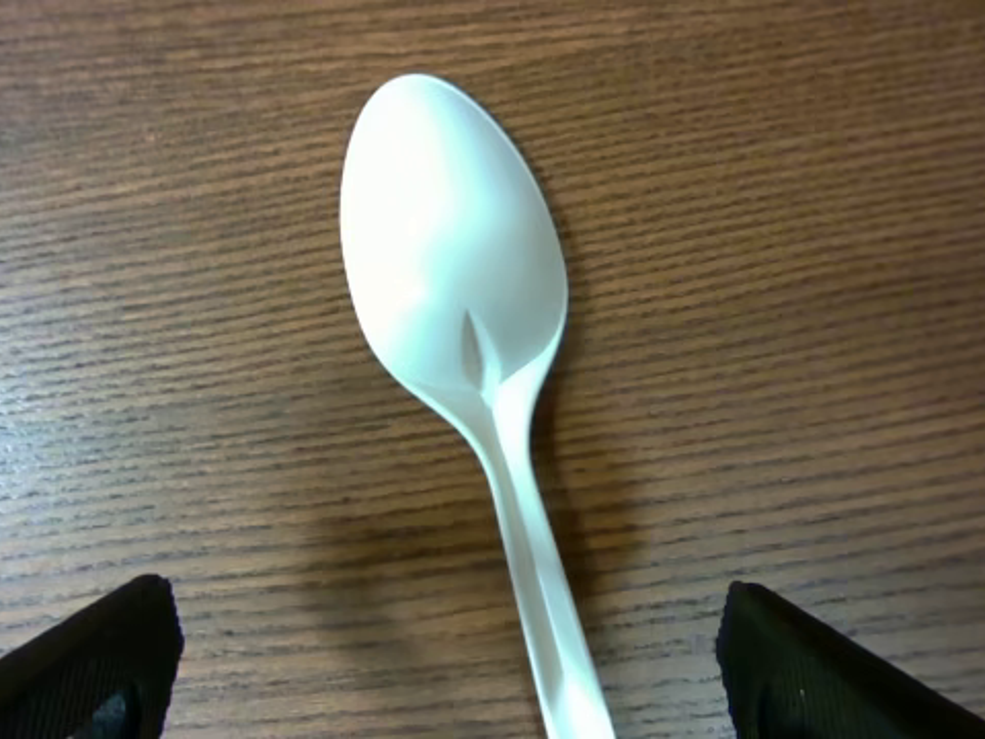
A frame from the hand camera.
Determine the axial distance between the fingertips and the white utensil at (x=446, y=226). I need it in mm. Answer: Roughly 42 millimeters ahead of the tips.
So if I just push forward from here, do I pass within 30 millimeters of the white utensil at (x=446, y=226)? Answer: Nope
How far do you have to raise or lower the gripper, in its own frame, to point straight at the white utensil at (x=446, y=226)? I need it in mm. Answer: Move 45 millimeters up.
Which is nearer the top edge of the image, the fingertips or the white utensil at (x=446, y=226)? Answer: The white utensil at (x=446, y=226) is closer to the top edge than the fingertips.
